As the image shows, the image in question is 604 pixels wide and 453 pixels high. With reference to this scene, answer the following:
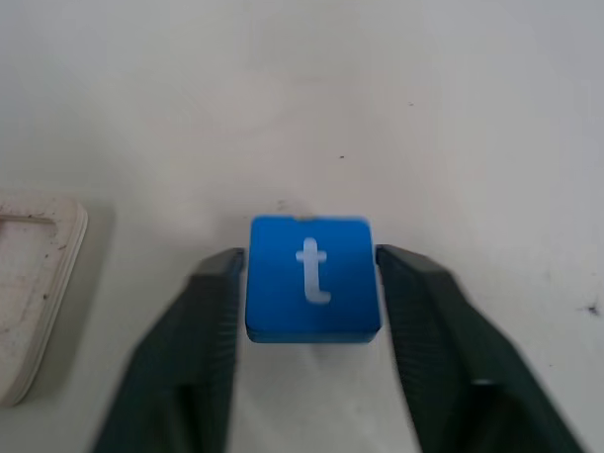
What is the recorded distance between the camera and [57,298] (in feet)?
0.378

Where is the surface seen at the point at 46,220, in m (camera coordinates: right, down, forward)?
(-0.086, -0.002, 0.127)

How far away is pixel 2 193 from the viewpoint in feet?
0.432

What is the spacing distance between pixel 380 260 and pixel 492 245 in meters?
0.055

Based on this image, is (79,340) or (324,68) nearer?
(79,340)

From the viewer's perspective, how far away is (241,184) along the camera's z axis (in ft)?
0.461

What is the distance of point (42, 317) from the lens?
0.368ft

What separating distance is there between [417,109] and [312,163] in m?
0.048

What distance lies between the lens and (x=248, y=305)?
0.096 m

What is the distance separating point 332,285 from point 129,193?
0.271ft

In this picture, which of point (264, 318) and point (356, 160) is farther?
point (356, 160)

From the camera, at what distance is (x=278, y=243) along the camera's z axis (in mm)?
103

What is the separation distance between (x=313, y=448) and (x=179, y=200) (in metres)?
0.089

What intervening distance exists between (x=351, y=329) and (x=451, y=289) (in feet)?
0.094

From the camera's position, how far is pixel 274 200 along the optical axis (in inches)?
5.43

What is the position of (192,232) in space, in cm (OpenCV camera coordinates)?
(-3.7, 0.2, 13.0)

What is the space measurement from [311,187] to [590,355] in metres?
0.101

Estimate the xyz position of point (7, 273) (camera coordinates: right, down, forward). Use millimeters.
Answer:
(-92, 15, 118)

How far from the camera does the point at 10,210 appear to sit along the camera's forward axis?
0.129 metres

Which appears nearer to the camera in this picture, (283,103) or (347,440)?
(347,440)

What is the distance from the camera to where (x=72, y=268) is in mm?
121
